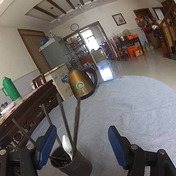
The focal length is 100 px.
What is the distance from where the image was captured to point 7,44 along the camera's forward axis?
1.627 meters

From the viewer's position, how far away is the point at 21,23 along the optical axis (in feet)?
6.969

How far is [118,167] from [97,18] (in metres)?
4.954

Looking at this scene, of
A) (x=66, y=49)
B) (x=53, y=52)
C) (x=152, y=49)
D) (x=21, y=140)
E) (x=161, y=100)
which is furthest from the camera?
(x=152, y=49)

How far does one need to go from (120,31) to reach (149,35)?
4.426ft

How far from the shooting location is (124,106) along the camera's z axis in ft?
1.425

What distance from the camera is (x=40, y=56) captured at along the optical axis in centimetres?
278.9

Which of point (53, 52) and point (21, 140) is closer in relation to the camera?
point (21, 140)

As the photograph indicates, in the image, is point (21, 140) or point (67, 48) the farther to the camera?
point (67, 48)

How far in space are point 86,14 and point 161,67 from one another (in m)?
3.822

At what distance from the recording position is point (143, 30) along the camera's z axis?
370.7cm

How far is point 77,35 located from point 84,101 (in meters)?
4.479

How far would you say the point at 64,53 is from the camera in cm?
292.6

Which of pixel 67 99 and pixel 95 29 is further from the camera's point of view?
pixel 95 29

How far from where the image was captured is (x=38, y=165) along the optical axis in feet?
0.175

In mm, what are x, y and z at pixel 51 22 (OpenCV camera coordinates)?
(-1390, -2730, 3343)

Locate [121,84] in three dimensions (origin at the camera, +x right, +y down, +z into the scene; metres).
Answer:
(0.216, -0.023, 0.642)

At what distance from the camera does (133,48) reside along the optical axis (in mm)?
3647

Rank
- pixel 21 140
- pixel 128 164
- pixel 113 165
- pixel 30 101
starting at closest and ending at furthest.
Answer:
pixel 128 164
pixel 113 165
pixel 21 140
pixel 30 101

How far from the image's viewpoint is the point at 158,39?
330.9cm

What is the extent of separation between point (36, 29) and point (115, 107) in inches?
158.85

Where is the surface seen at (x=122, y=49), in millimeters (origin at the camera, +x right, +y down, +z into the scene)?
(1365, -1535, 3704)

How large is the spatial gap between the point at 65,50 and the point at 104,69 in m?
1.592
